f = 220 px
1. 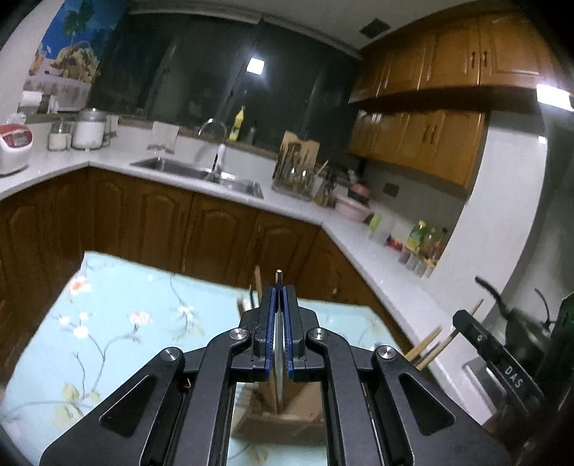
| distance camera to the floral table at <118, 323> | 28.9 centimetres |
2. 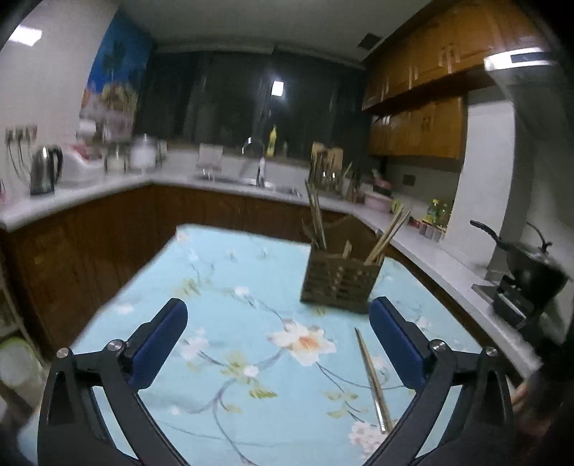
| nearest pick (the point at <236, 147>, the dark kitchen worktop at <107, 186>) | the dark kitchen worktop at <107, 186> |
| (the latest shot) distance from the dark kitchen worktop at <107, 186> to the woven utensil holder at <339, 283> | 119.0 centimetres |
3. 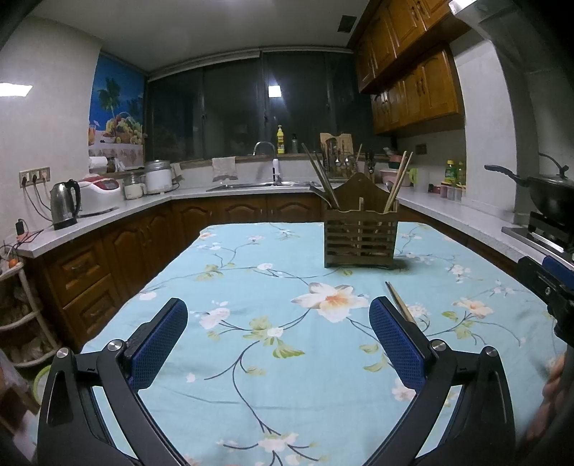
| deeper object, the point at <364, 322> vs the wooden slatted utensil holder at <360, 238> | the wooden slatted utensil holder at <360, 238> |
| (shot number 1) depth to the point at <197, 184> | 108.5 centimetres |
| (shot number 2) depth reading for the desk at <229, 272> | 49.7 centimetres |
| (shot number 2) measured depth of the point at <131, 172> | 143.4 centimetres |
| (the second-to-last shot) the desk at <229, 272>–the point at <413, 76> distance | 150.0 centimetres |
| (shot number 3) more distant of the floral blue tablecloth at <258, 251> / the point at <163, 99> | the point at <163, 99> |
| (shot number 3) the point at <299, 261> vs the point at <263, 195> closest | the point at <299, 261> |
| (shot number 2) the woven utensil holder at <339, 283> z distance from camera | 42.1 centimetres |
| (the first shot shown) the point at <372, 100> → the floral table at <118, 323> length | 173.7 centimetres |
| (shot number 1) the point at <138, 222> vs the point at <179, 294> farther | the point at <138, 222> |
